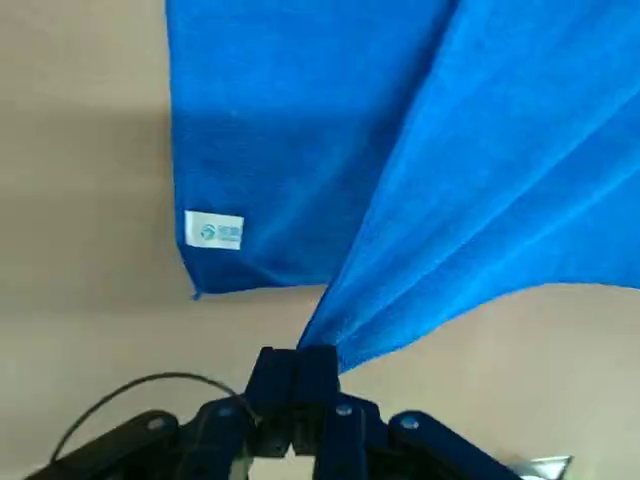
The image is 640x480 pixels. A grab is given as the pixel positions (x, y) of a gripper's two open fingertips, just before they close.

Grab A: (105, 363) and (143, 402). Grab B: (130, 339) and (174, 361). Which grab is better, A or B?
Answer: A

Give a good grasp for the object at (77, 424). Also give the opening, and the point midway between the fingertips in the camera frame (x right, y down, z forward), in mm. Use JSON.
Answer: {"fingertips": [[125, 367], [143, 392]], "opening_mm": 28, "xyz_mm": [-142, 102, 289]}

